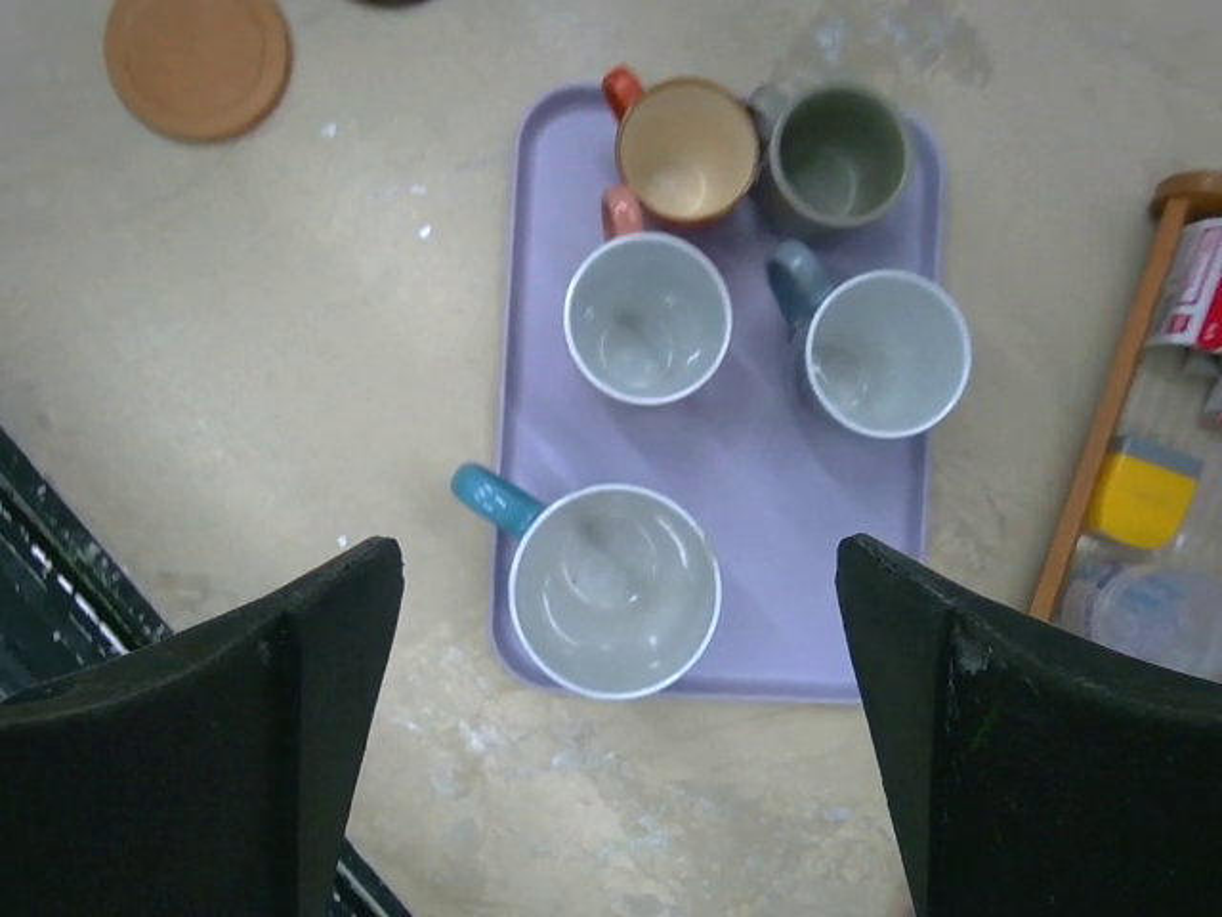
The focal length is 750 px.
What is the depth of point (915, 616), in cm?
11.0
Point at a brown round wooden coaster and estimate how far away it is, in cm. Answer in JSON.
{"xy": [197, 67], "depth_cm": 37.6}
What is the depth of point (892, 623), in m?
0.119
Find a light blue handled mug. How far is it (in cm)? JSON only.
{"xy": [613, 572], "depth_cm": 38.1}
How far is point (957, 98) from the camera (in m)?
0.397
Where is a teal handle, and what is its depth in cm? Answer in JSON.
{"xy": [493, 497], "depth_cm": 29.8}
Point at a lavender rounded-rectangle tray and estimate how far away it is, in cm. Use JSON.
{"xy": [774, 482], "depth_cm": 39.3}
